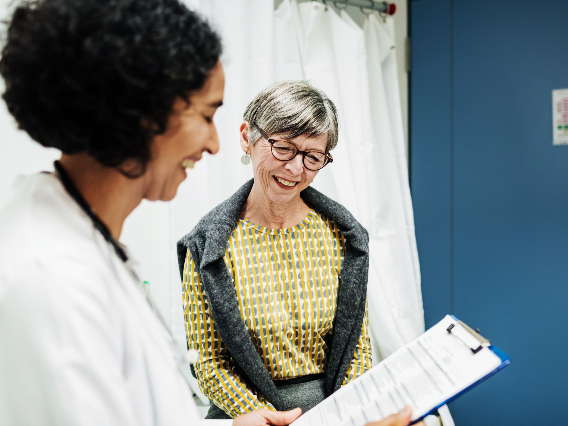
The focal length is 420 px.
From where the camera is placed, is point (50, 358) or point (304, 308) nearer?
point (50, 358)

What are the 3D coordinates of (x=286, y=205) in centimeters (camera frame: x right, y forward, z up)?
(1, 116, 2)

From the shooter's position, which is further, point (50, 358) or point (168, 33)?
point (168, 33)

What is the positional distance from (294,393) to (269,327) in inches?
7.5

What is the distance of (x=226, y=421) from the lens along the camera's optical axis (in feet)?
3.04

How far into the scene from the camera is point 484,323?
1.94 m

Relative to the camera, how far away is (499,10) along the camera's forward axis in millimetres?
1844

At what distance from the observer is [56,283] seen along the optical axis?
1.32 ft

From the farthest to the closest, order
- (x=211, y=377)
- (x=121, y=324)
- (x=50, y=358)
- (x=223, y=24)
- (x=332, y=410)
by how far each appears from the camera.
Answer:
1. (x=223, y=24)
2. (x=211, y=377)
3. (x=332, y=410)
4. (x=121, y=324)
5. (x=50, y=358)

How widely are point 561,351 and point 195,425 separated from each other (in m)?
1.86

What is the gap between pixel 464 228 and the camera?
1.98 m

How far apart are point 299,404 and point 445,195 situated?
1.30 meters

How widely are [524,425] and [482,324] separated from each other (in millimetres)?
468

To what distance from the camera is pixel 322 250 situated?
1.19 metres

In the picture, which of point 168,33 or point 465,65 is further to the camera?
point 465,65

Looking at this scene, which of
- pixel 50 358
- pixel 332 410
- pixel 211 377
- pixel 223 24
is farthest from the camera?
pixel 223 24

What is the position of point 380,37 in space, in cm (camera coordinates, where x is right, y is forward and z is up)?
(43, 190, 78)

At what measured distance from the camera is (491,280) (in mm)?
1927

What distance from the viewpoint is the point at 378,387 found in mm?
824

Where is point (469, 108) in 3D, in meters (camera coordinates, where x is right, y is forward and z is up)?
(0.84, 1.93, 0.47)

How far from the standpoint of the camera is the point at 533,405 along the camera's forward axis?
1.88 metres

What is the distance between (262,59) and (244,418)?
3.93 ft

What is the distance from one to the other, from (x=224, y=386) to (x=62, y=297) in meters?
0.74
